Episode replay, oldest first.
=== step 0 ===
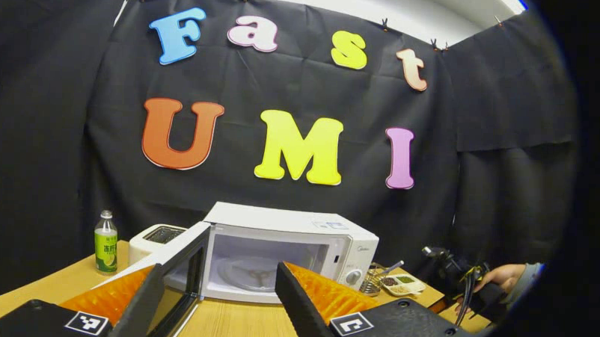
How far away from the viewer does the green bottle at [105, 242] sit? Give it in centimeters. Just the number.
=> 39.3
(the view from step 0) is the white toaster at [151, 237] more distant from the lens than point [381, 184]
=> no
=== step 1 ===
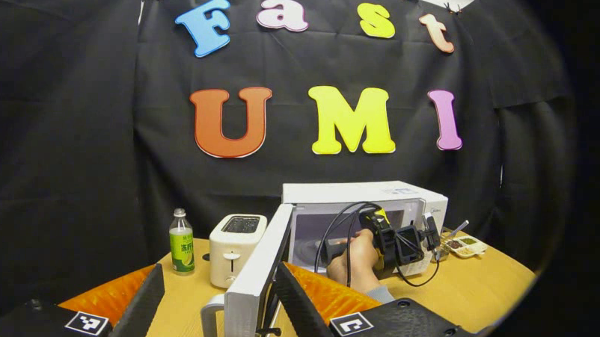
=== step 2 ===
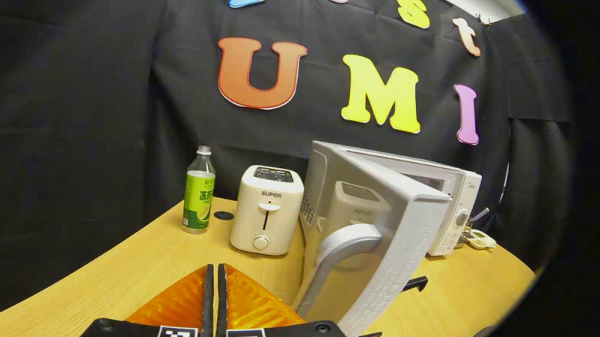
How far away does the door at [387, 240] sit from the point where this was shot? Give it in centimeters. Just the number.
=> 11.4
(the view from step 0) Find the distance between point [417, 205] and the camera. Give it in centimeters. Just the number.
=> 104.7
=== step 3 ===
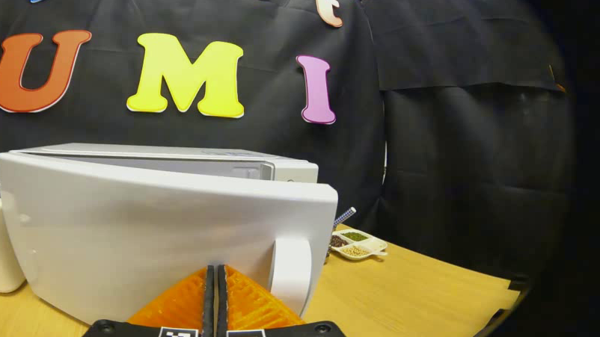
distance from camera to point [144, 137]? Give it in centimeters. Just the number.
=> 51.7
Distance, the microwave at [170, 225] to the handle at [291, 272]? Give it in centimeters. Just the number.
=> 8.2
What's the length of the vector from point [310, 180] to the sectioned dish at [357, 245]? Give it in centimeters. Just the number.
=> 35.9
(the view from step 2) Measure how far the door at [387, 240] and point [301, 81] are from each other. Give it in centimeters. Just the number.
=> 76.0
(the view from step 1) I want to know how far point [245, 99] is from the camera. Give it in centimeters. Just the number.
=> 83.7
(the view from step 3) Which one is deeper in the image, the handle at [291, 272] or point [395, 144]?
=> point [395, 144]
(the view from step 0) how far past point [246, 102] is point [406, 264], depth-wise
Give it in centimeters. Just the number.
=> 17.2
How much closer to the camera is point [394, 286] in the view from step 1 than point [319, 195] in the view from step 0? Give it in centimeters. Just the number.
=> 41.3
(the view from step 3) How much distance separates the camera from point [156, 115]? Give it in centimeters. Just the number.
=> 53.4
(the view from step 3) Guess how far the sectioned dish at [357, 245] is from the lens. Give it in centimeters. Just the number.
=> 58.0
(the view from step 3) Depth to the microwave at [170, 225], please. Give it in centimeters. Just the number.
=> 12.9
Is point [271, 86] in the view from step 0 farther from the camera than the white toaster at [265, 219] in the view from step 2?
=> yes
